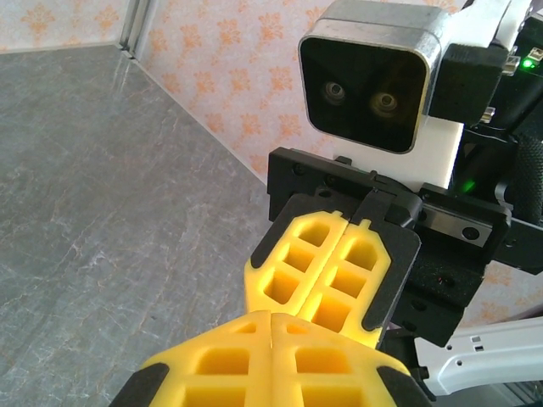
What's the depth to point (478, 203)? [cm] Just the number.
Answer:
13.4
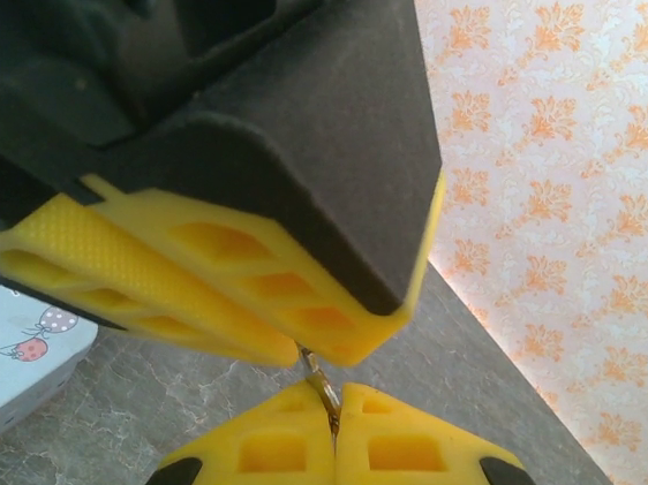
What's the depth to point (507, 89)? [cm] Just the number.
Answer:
51.2
